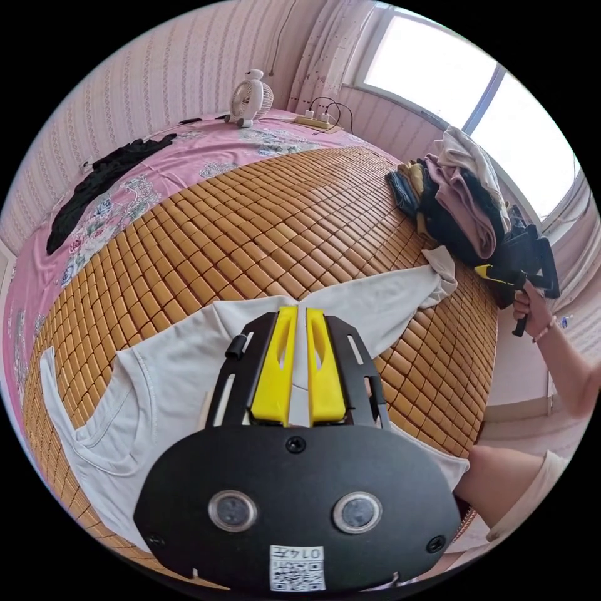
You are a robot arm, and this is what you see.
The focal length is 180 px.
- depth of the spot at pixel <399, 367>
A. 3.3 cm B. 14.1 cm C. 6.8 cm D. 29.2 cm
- D.
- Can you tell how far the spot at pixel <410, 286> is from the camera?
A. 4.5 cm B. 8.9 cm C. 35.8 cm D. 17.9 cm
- C.
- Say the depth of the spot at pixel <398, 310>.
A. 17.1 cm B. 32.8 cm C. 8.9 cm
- B.
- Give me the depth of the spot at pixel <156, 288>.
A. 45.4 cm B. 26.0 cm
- B.
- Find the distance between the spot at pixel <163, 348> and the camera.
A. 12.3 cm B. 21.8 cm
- B.
